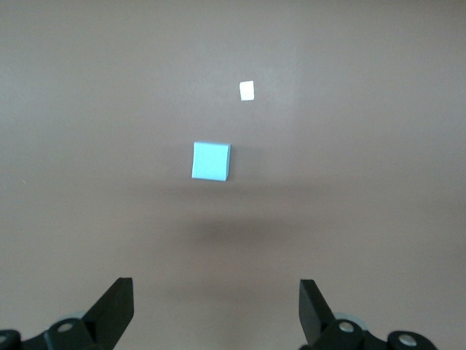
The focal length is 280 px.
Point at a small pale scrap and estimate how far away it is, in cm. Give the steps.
Location: (246, 87)
Endpoints: (246, 82), (246, 100)
Apparent size = 100 - 82 = 18 px
True size ≈ 3.3 cm
Depth = focal length * true size / apparent size = 280 * 3.3 / 18 = 51.3 cm
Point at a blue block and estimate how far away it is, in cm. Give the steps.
Location: (211, 162)
Endpoints: (193, 159), (229, 162)
Apparent size = sqrt((229 - 193)^2 + (162 - 159)^2) = 36 px
True size ≈ 6.1 cm
Depth = focal length * true size / apparent size = 280 * 6.1 / 36 = 47.4 cm
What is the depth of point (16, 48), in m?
0.520
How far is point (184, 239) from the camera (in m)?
0.574
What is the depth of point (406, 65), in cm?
50.2
